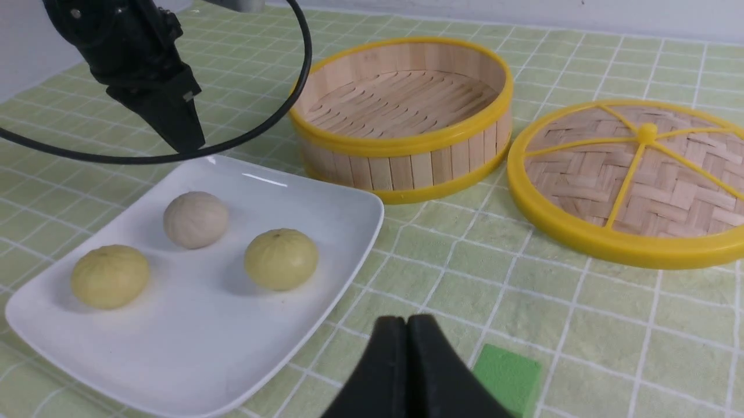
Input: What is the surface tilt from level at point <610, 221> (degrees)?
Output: 14 deg
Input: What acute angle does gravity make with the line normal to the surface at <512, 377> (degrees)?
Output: 1 deg
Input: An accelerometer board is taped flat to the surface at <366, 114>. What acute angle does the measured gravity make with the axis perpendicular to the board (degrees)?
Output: 4 deg
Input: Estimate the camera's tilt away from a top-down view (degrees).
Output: 51 deg
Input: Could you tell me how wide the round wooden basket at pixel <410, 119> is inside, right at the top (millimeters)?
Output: 203 millimetres
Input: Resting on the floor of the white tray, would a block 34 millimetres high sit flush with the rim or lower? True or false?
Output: False
